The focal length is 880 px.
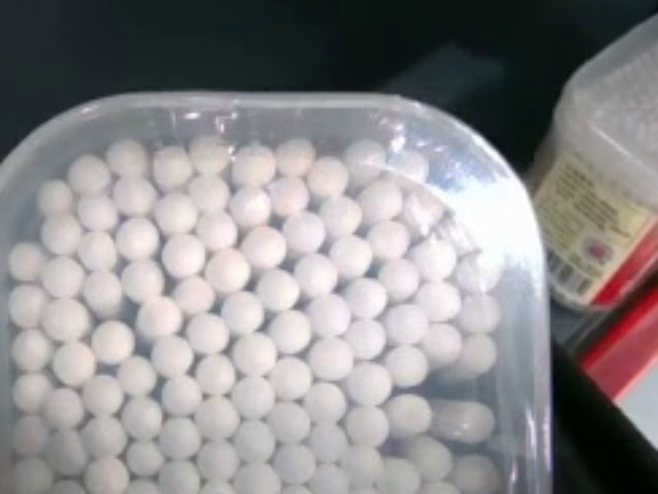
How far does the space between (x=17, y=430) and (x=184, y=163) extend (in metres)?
0.037

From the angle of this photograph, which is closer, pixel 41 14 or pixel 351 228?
pixel 351 228

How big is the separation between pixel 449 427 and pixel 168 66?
32.2 centimetres

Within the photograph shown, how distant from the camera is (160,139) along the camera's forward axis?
0.106 metres

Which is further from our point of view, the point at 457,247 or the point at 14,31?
the point at 14,31

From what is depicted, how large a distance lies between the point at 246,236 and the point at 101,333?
0.021 metres

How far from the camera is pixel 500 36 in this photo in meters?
0.453

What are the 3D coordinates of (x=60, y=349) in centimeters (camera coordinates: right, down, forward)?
(-3.1, 1.2, 9.7)

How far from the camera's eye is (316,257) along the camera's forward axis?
106mm

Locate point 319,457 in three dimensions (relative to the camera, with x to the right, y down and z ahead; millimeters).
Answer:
(-1, 24, 102)

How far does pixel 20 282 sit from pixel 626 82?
0.249 metres

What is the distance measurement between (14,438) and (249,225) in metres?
0.037

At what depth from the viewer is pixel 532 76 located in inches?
17.42

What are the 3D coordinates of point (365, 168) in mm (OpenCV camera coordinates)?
(4, -9, 110)

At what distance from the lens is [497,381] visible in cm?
10.8

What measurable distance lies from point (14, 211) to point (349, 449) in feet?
0.156

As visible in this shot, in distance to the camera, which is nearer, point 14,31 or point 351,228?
point 351,228

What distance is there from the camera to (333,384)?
0.104m

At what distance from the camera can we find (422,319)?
0.107 metres

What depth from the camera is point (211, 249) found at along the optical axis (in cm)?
10.4

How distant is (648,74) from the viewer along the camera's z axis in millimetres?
310
